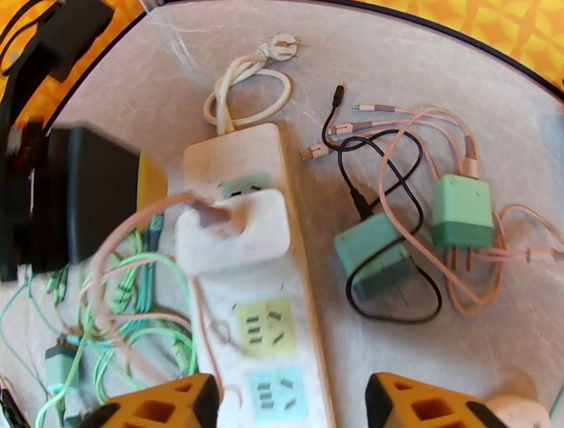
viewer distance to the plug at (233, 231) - 12.6 centimeters
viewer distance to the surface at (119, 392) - 19.7 centimeters
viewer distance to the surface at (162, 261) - 22.5 centimeters
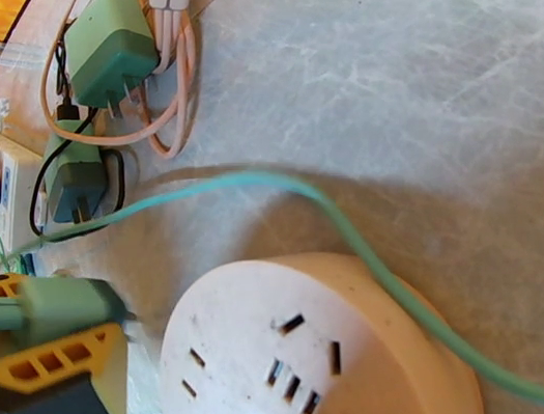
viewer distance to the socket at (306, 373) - 9.0 centimeters
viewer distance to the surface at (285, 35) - 13.9 centimeters
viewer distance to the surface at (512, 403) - 8.5 centimeters
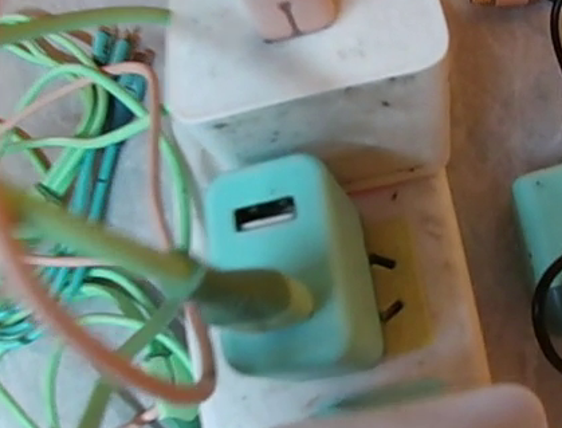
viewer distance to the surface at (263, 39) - 10.2 centimeters
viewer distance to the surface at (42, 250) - 20.1 centimeters
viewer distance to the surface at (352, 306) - 10.2 centimeters
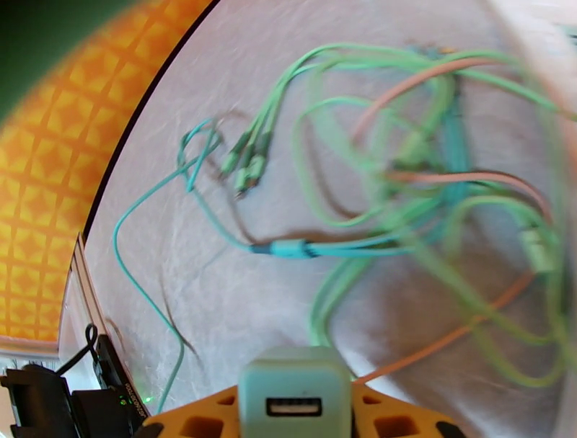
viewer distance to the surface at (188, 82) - 28.5 centimeters
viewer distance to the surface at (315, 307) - 15.8 centimeters
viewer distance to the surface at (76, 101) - 30.2 centimeters
